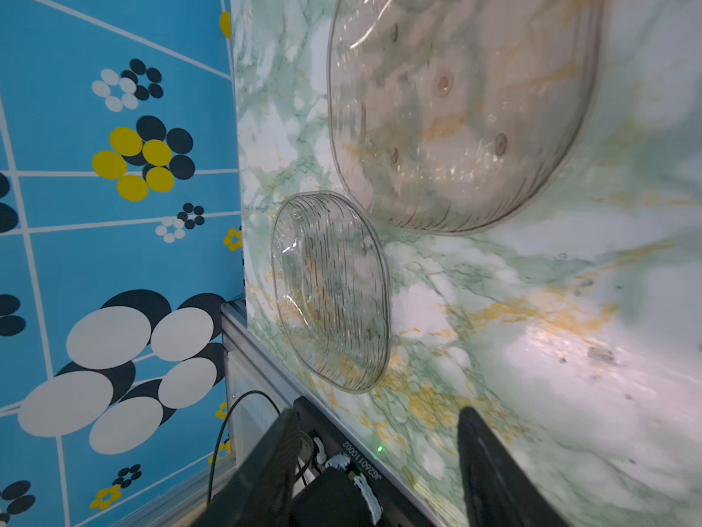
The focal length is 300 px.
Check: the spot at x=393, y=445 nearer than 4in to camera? No
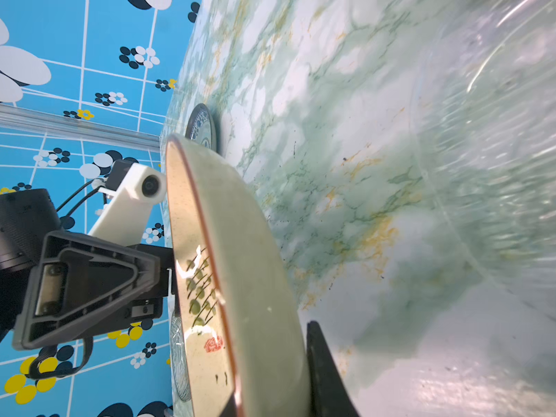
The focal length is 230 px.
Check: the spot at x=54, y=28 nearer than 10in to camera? No
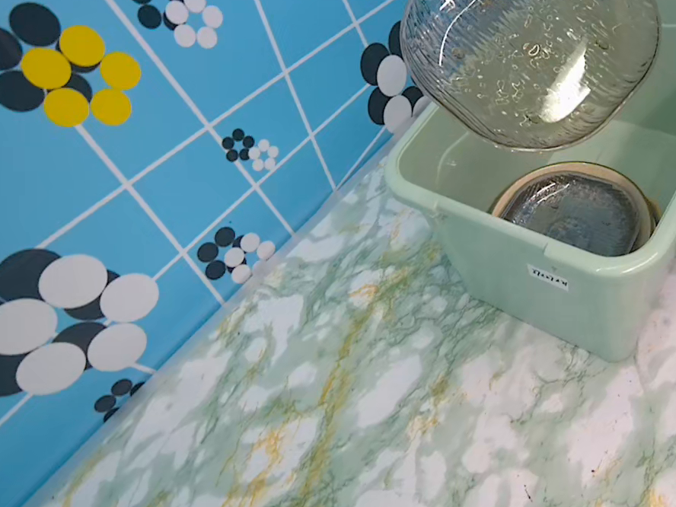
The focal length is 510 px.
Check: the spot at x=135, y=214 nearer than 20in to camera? No
